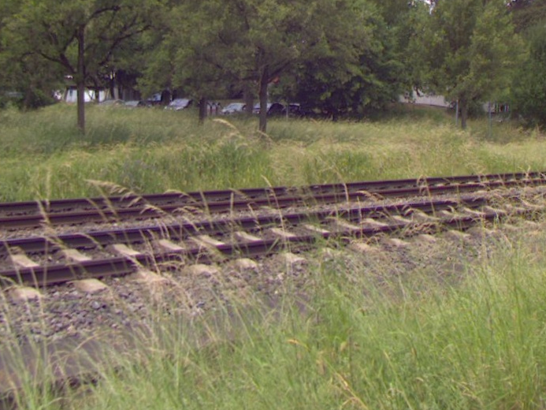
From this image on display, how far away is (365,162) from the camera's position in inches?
899

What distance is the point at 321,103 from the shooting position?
49.4 m

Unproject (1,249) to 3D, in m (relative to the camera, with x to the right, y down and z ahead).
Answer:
(-2.85, 0.45, 8.17)

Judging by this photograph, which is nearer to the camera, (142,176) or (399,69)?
(142,176)

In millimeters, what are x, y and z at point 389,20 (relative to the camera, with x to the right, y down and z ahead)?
(8566, -13139, 57252)

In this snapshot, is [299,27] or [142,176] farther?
[299,27]

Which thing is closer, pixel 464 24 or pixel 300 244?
pixel 300 244

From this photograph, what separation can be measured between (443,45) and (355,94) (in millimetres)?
13842

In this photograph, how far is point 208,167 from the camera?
1919 cm

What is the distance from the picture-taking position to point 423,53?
38.2 meters

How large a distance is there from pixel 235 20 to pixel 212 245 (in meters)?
17.7

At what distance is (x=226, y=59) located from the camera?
25701 mm

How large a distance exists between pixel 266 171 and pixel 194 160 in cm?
202

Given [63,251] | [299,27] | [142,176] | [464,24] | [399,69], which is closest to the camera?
[63,251]

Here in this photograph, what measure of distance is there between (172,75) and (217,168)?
1580cm

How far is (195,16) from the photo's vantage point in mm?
29069

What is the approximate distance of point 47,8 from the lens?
67.6 feet

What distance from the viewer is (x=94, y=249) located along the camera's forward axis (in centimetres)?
883

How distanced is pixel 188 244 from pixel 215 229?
719mm

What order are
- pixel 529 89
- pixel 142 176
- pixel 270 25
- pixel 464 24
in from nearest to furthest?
pixel 142 176 → pixel 270 25 → pixel 464 24 → pixel 529 89

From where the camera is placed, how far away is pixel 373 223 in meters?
11.7

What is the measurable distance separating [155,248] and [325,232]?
2011 mm

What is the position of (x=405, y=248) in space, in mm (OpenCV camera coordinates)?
(1559, 490, 9497)
